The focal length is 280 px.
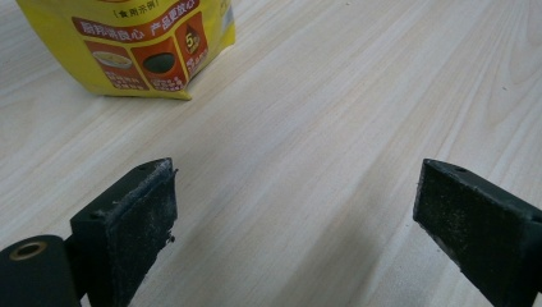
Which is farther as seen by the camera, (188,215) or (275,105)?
(275,105)

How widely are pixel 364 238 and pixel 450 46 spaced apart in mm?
138

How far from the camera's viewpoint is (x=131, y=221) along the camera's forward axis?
0.210 feet

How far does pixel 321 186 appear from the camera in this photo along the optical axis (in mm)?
124

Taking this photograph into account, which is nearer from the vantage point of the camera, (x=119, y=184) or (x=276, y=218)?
(x=119, y=184)

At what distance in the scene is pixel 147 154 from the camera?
12.6 centimetres

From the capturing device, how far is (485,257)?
0.068 m

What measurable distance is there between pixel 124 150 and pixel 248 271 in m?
0.078

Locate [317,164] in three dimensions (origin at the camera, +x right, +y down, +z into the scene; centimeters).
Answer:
(2.1, 0.5, 12.9)

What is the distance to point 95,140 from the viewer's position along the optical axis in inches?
5.04

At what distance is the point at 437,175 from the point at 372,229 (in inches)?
1.64

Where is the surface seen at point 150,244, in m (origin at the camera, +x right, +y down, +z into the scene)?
(-0.033, 0.025, 0.074)

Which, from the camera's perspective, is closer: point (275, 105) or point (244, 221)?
point (244, 221)

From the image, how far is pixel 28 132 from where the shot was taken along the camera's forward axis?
0.421 feet

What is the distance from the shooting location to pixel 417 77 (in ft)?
0.518

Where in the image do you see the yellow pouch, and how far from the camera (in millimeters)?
(138, 54), 104 millimeters

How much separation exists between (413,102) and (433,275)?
86mm

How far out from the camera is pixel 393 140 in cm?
13.7
